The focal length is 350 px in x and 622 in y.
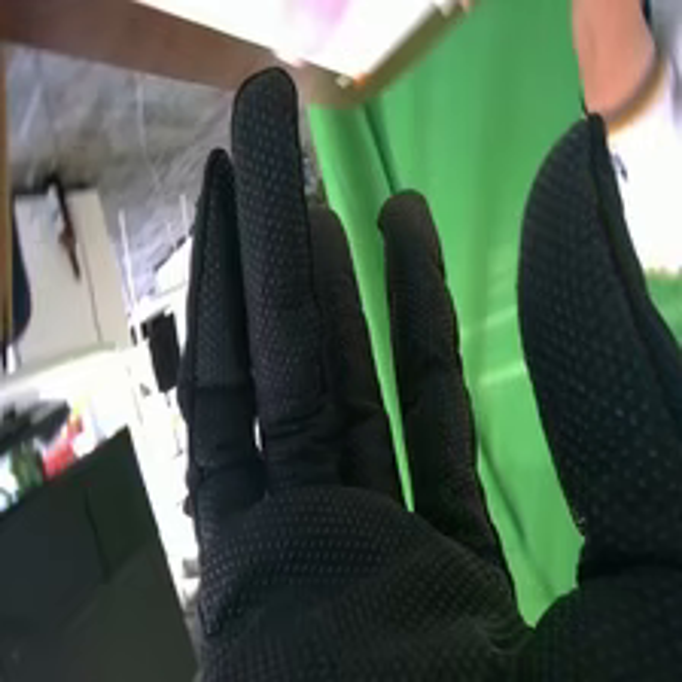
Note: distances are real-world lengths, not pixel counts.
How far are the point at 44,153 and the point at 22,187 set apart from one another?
21.6 cm

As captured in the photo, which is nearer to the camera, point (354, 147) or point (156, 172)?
point (354, 147)

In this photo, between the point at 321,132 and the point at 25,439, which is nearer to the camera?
the point at 25,439

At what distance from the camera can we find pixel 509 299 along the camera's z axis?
1.063 m

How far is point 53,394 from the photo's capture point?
0.658 metres

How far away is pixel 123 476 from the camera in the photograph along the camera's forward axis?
738 millimetres

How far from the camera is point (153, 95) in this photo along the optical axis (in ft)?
5.675

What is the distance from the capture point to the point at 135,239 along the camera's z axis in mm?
2748

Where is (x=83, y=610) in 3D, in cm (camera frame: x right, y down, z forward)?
(-48.3, 28.4, 63.2)

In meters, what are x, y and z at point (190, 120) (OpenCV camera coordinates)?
(-0.910, -0.725, 2.019)

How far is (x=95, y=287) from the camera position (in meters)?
1.926

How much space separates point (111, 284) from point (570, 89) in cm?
227.2

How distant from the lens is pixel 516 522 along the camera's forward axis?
1117 mm

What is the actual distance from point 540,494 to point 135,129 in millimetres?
2112

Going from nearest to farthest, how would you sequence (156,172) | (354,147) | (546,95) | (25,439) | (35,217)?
(25,439), (546,95), (354,147), (35,217), (156,172)

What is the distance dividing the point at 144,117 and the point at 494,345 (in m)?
1.824

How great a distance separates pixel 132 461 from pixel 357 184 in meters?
0.832

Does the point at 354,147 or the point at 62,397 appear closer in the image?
the point at 62,397

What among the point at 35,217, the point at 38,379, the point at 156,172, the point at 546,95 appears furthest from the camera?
the point at 156,172

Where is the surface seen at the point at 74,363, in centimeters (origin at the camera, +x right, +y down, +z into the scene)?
(-44.6, 2.4, 56.4)

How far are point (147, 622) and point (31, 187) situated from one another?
1763mm

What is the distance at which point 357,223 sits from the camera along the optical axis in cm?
122.0

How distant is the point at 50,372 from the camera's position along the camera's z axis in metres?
0.529
